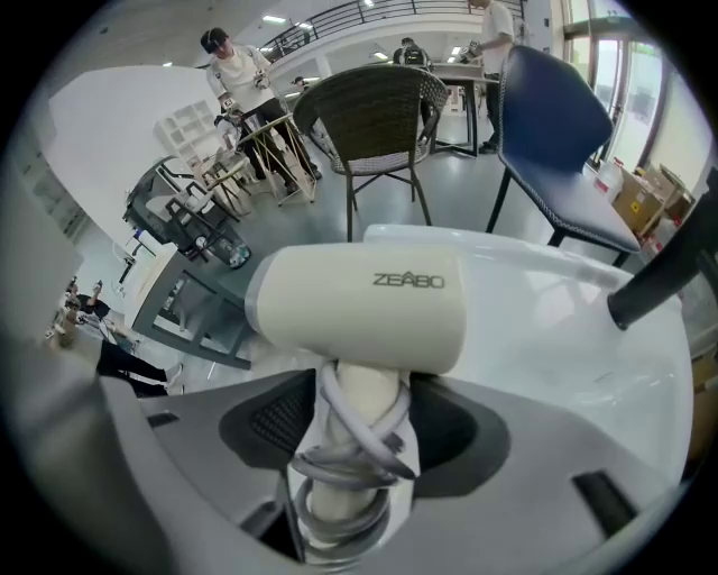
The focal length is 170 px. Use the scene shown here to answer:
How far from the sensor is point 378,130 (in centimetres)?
38.4

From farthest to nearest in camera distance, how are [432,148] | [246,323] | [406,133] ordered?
[432,148] > [246,323] > [406,133]

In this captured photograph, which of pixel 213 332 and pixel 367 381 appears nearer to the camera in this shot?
pixel 367 381

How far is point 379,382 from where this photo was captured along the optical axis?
0.072 m

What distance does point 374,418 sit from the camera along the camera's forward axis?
6.5 centimetres

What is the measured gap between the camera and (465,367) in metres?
0.105

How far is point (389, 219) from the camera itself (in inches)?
38.31

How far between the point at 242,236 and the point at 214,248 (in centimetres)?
42.1

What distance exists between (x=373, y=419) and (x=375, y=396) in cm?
1.1

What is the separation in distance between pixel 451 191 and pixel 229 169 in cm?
240.3

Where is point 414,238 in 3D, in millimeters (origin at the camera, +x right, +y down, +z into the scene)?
(57, -53, 171)

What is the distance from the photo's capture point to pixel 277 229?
1.256 meters

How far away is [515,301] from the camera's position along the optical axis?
0.115 meters

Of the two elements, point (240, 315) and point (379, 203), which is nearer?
point (240, 315)

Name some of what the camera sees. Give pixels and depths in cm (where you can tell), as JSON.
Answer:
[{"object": "black faucet", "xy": [661, 275]}, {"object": "handle", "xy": [368, 391], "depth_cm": 6.9}, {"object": "white sink counter", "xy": [561, 337]}, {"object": "cream hair dryer", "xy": [356, 303]}]

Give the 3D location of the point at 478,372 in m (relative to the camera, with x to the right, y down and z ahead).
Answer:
(0.084, 0.060, 0.100)

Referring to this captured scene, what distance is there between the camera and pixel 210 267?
1288mm

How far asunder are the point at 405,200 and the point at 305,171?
1.109m
